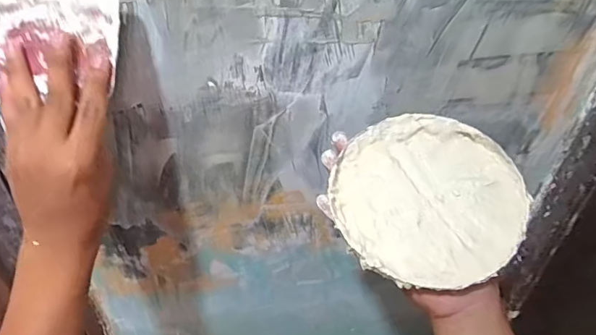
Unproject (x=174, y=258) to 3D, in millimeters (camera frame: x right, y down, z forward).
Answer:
(-161, 119, 594)

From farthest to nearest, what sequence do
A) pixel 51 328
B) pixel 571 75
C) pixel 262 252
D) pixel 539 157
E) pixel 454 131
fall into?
pixel 262 252 > pixel 539 157 > pixel 571 75 > pixel 454 131 > pixel 51 328

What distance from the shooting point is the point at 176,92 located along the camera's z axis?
1.445 ft

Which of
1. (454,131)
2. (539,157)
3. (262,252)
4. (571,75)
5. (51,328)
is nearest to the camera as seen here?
(51,328)

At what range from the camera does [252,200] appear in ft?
1.779

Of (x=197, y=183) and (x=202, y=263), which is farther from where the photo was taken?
(x=202, y=263)

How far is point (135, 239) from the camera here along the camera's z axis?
56.0 cm

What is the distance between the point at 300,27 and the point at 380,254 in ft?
0.670

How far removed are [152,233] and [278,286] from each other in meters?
0.198

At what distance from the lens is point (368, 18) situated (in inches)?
16.37

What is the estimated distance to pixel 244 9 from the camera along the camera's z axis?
39.8cm

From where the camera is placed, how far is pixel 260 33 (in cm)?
41.3

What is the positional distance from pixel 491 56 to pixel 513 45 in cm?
2.2

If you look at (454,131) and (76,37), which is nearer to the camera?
(76,37)

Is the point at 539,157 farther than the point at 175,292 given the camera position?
No

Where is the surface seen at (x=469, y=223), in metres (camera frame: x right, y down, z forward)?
(0.134, 0.045, 0.372)

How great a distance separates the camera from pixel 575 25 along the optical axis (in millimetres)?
439

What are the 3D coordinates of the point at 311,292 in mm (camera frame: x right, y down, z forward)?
(18, 182, 668)

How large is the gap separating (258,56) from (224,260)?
0.290 meters

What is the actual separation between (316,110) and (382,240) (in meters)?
0.161

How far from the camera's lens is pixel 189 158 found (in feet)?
1.611

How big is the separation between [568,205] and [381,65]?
283 millimetres

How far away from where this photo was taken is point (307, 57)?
17.03 inches
